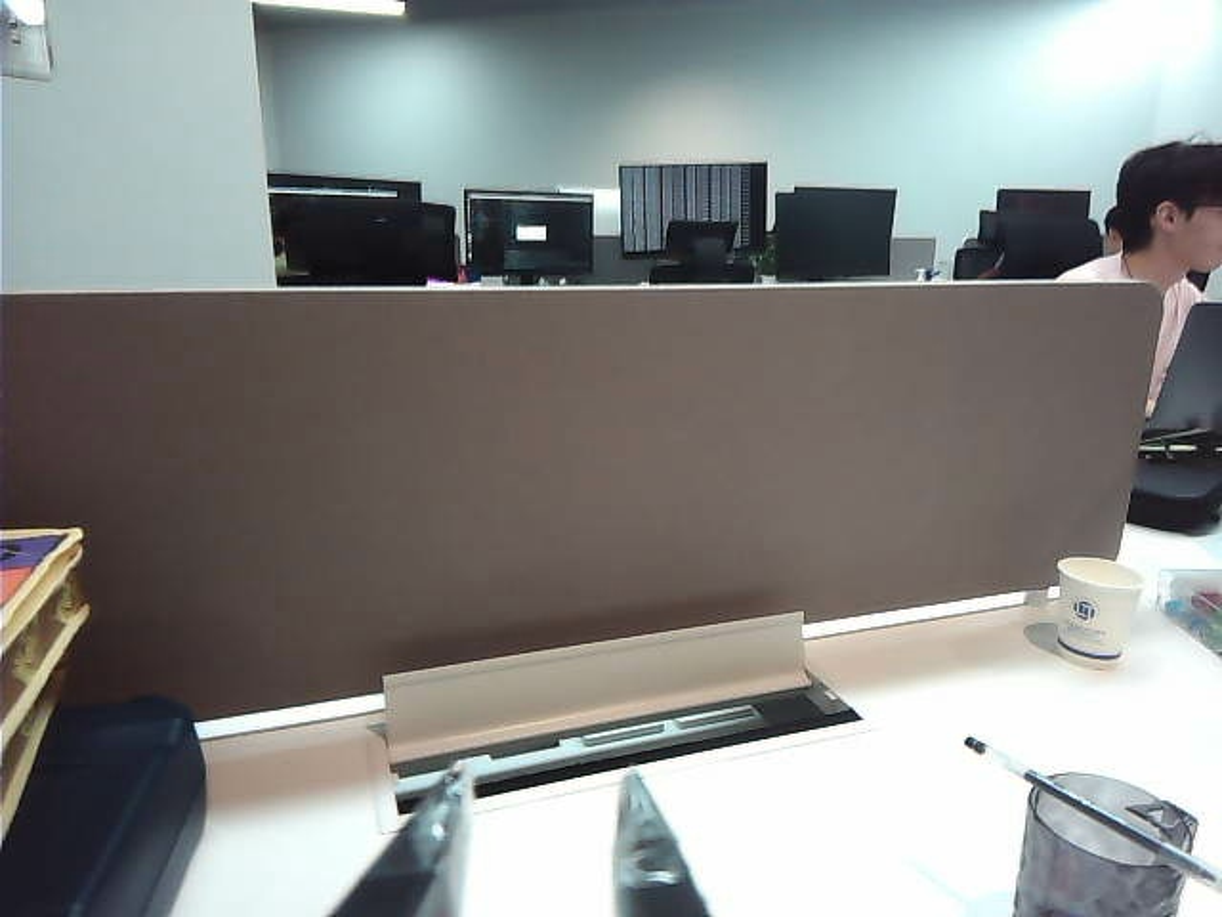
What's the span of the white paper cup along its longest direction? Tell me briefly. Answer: I make the white paper cup about 0.099 m.
